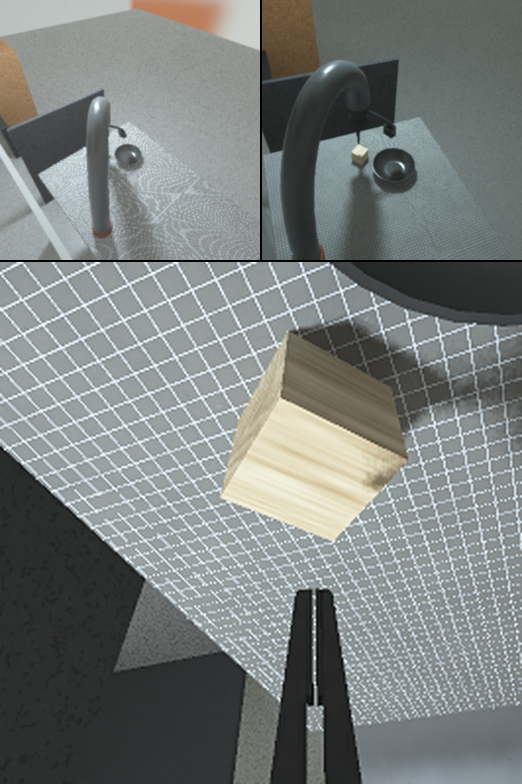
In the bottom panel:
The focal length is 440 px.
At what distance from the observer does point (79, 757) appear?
55.1 cm

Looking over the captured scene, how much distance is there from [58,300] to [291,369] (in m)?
0.084

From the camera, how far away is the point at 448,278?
0.344 feet

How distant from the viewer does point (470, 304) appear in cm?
10.3

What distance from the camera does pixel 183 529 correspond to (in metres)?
0.231

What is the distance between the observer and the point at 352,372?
0.493ft

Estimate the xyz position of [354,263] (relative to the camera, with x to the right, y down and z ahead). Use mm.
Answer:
(23, -62, 98)

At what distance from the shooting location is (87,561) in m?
0.622

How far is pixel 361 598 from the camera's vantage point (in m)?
0.264

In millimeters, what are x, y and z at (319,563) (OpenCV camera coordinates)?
(33, 22, 242)

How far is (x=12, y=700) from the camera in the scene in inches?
19.52

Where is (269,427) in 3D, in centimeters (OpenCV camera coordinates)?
(0.3, -2.8, 12.6)

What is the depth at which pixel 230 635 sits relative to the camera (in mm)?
308
